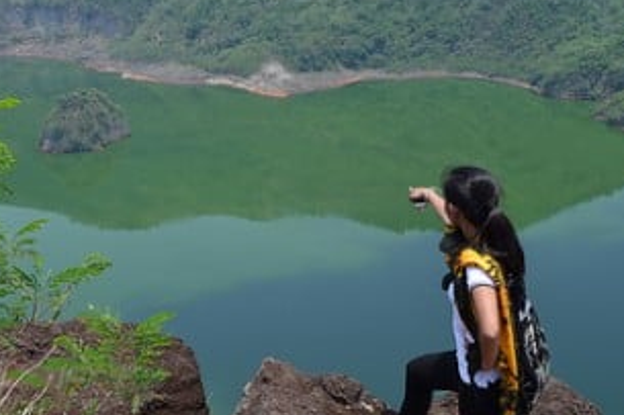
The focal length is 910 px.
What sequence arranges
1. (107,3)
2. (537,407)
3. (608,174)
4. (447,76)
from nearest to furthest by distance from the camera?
(537,407), (608,174), (447,76), (107,3)

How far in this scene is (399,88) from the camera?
169 feet

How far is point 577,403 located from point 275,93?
47812 mm

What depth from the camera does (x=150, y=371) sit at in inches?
118

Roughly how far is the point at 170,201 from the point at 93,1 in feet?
145

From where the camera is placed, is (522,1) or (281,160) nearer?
(281,160)

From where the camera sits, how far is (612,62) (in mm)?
46175

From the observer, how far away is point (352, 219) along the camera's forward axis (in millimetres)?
31185

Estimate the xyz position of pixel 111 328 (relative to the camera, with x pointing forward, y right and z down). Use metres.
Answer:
(3.05, -0.68, 0.41)

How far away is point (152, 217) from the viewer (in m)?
32.3

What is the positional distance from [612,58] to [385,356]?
32.0 metres

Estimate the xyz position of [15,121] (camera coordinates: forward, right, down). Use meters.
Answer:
(47.23, -15.49, -4.47)

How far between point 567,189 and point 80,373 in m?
31.8

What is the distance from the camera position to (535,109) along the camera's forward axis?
44.3 meters

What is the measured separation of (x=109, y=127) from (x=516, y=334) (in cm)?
4048

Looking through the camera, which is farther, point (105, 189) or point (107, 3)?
point (107, 3)

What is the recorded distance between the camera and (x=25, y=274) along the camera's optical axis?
3162 millimetres

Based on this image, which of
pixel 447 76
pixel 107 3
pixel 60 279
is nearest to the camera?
pixel 60 279

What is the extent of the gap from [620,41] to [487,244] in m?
49.6

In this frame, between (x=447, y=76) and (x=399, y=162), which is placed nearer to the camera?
(x=399, y=162)

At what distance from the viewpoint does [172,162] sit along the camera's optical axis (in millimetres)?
39445

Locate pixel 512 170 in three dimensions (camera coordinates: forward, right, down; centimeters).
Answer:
(3527, 765, -137)

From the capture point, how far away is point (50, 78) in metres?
59.5
